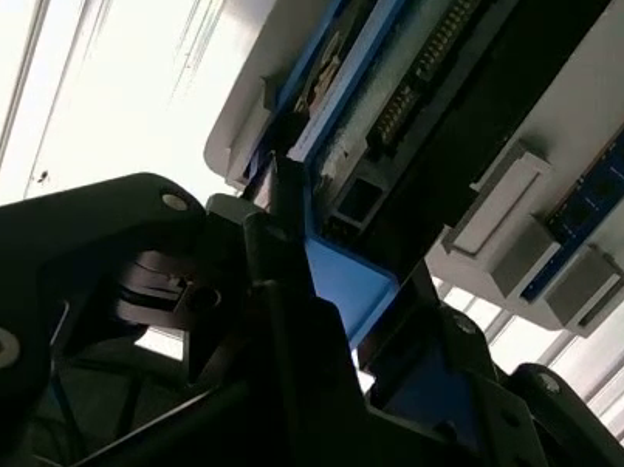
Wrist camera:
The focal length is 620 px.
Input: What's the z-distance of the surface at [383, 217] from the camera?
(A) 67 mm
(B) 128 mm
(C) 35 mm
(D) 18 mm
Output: (B)
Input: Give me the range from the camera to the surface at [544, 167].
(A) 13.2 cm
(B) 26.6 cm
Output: (B)
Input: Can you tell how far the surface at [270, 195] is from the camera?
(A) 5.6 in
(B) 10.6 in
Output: (A)
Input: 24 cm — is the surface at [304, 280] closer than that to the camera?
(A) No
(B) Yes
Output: (B)
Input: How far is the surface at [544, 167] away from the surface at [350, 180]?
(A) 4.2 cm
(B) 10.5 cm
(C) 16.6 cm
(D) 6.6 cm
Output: (C)
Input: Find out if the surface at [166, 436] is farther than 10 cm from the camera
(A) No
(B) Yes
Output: (A)
